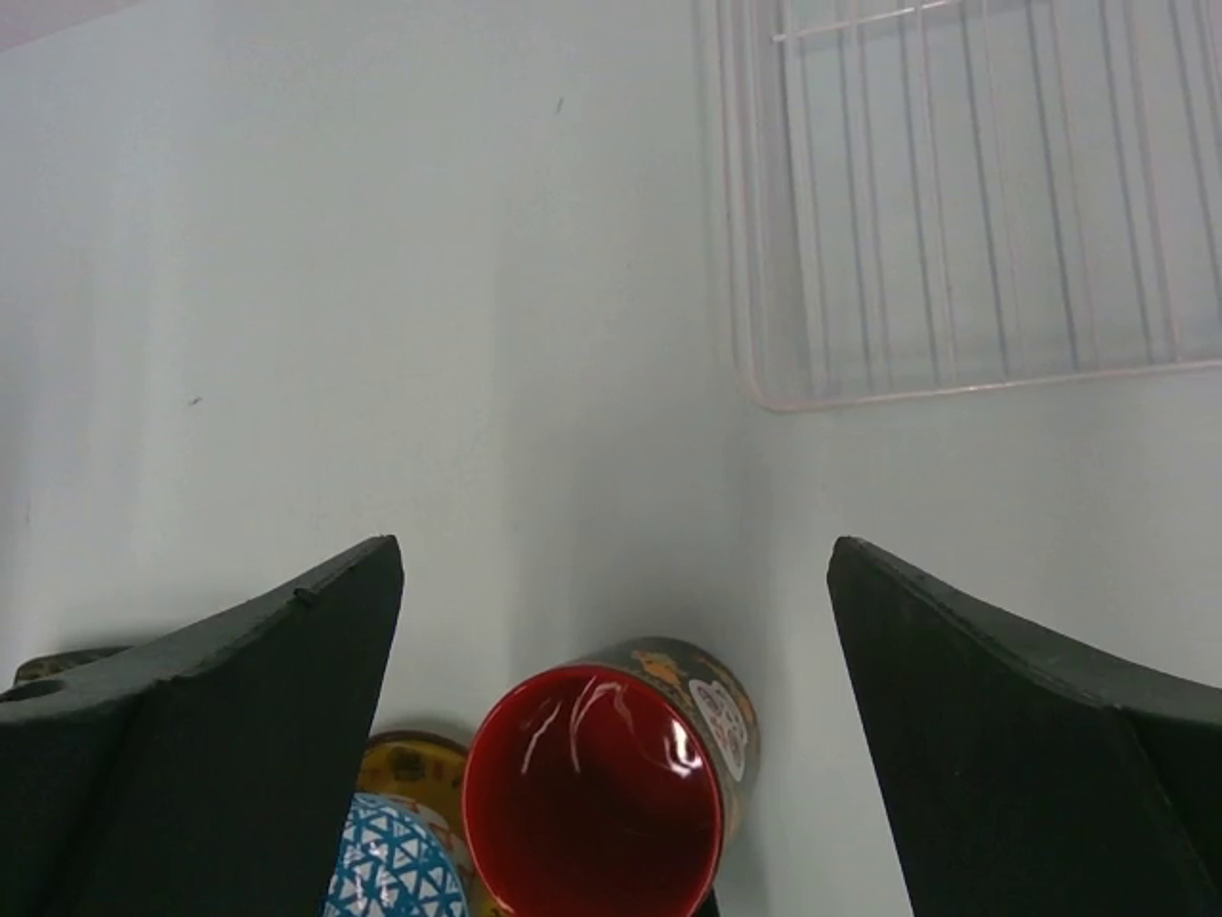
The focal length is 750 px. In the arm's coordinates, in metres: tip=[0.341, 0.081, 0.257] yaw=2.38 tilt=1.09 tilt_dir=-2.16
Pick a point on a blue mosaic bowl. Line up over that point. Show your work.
Blue mosaic bowl: at (392, 864)
Where the gripper would land: (773, 571)
Gap right in the image ≈ -0.168 m
Gap up in the image ≈ -0.134 m
Image right, in the arm's axes = (cos(yaw), sin(yaw)) = (cos(2.38), sin(2.38)) = (-0.724, 0.690)
Image up, in the arm's axes = (-sin(yaw), cos(yaw)) = (-0.690, -0.724)
Move = gap right × image right + gap up × image up = -0.168 × (-0.724, 0.690) + (-0.134) × (-0.690, -0.724) = (0.214, -0.019) m
New position = tip + move = (0.341, 0.081) + (0.214, -0.019) = (0.555, 0.062) m
Distance to move = √(0.214² + (-0.019)²) = 0.215 m
Lined up to begin with (within 0.02 m)? 0.215 ≥ 0.02, so no
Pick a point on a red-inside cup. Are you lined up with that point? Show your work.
Red-inside cup: at (596, 793)
Where the gripper would land: (773, 571)
Gap right in the image ≈ -0.080 m
Gap up in the image ≈ -0.104 m
Image right, in the arm's axes = (cos(yaw), sin(yaw)) = (cos(2.38), sin(2.38)) = (-0.724, 0.690)
Image up, in the arm's axes = (-sin(yaw), cos(yaw)) = (-0.690, -0.724)
Move = gap right × image right + gap up × image up = -0.080 × (-0.724, 0.690) + (-0.104) × (-0.690, -0.724) = (0.130, 0.020) m
New position = tip + move = (0.341, 0.081) + (0.130, 0.020) = (0.471, 0.101) m
Distance to move = √(0.130² + 0.020²) = 0.132 m
Lined up (within 0.02 m)? 0.132 ≥ 0.02, so no
